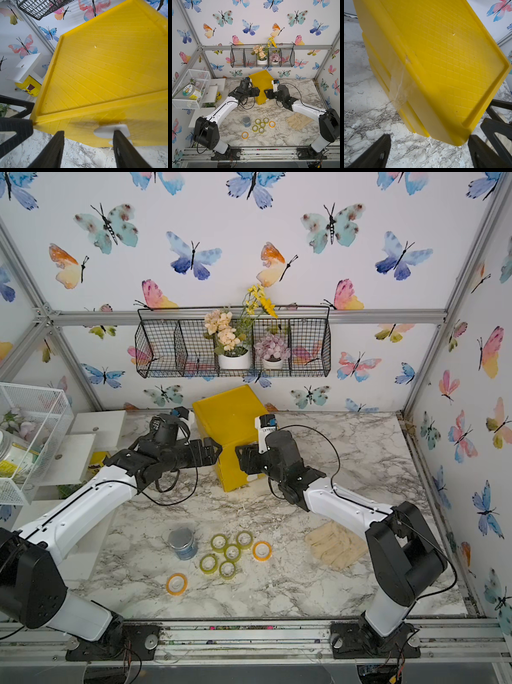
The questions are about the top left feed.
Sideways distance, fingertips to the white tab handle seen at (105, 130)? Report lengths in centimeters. Estimate: 2.0 cm right.
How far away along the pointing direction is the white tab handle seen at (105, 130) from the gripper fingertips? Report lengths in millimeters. The white tab handle seen at (105, 130): 7 mm.
